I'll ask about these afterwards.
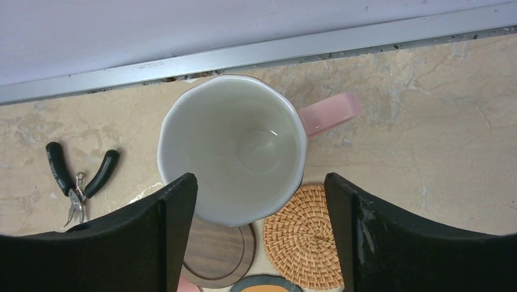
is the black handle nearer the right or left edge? left
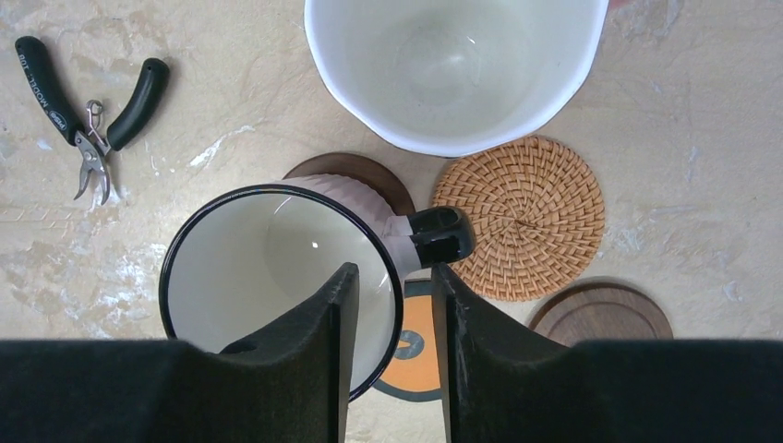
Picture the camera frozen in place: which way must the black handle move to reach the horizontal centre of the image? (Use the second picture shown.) right
